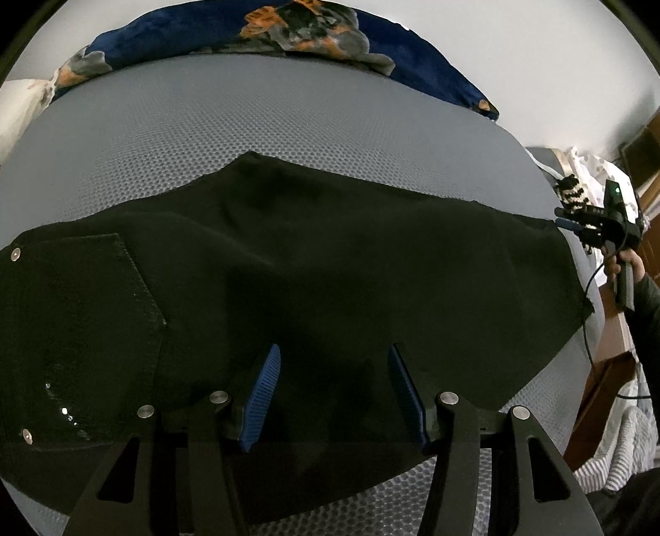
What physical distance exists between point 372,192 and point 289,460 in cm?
19.8

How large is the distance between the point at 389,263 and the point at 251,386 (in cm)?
12.0

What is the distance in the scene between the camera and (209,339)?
12.1cm

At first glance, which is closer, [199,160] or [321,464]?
[321,464]

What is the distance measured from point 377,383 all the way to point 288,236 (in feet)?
0.339

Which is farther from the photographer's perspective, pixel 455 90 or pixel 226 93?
pixel 455 90

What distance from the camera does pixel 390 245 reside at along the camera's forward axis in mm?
175

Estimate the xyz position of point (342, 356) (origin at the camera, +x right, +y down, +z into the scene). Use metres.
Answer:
(0.007, 0.048, 0.135)

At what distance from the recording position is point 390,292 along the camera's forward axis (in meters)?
0.161

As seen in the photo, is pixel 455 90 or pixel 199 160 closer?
pixel 199 160

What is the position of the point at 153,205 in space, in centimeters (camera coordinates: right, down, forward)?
(-12.2, -4.5, 14.4)

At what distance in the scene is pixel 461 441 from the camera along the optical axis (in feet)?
0.173

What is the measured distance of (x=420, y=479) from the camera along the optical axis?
11.8cm

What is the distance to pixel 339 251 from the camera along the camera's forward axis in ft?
0.529

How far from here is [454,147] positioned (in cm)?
32.9

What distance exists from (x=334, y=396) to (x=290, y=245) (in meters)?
0.092

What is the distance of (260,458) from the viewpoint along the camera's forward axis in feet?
0.327

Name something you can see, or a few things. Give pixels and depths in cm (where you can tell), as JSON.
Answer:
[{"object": "blue floral blanket", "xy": [289, 30]}, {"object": "back pocket", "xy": [80, 315]}, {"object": "grey honeycomb mattress", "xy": [247, 122], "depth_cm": 22.1}]
